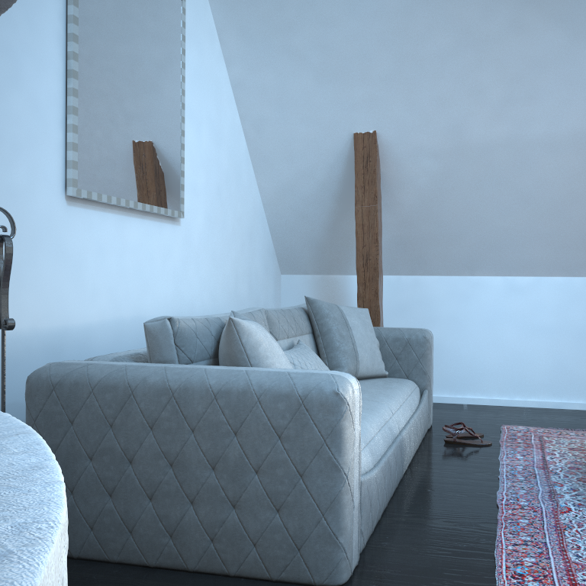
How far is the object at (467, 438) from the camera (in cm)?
377.0
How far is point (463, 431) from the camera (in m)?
3.89
